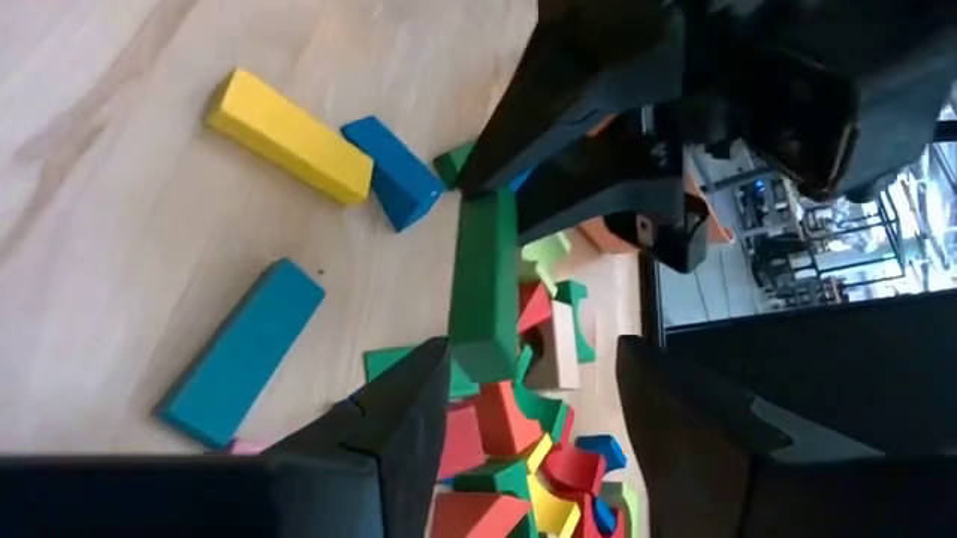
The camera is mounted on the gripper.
Wrist camera up/down from the gripper's centerline toward the blue bar block located at 207,402 ... down
tool-frame up/down offset to the red block located at 464,455 ... down by 0.105 m
the red block located at 464,455 sideways distance from gripper ... left by 0.019 m
required lateral move for the blue bar block located at 207,402 ... left
